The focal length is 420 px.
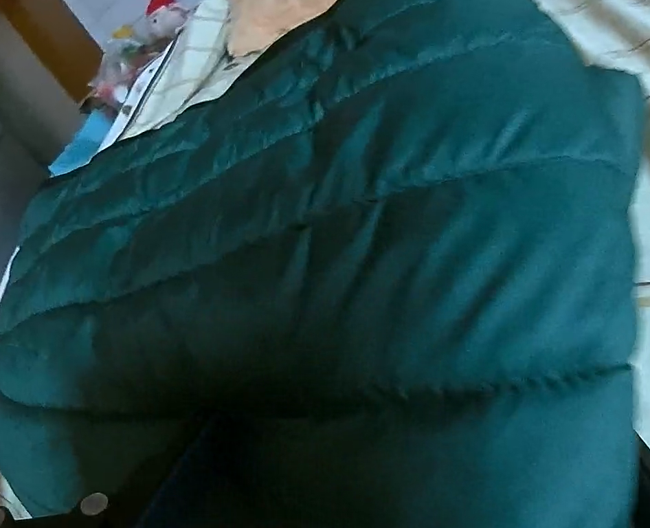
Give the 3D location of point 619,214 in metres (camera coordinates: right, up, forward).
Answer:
(0.061, 0.011, 0.073)

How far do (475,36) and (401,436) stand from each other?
0.106 metres

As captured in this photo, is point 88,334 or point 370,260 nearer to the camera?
point 370,260

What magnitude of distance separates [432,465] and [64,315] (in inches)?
6.08

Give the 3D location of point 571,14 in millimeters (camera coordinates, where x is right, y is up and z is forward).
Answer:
(178, 200, 244)

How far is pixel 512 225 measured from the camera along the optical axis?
7.6 cm

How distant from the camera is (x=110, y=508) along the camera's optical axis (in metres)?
0.067

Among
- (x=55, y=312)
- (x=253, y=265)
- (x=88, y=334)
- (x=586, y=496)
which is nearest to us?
(x=586, y=496)

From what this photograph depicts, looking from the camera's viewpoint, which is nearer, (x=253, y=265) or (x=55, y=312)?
(x=253, y=265)

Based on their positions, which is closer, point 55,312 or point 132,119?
point 55,312

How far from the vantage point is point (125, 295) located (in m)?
0.135

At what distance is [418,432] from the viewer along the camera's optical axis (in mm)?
70

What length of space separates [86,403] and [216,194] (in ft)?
0.277

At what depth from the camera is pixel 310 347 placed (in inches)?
3.43

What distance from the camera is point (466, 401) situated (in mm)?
69

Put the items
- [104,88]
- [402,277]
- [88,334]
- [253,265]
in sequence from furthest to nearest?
[104,88]
[88,334]
[253,265]
[402,277]

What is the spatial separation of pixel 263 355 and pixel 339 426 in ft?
0.079

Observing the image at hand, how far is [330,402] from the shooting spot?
0.083 m

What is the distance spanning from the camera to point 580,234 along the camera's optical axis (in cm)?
7.1

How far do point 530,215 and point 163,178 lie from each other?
0.144m

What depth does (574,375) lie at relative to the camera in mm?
64

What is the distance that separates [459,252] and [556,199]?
2.4 cm

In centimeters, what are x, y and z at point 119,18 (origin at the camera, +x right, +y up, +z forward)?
(-74.8, 84.3, 116.6)
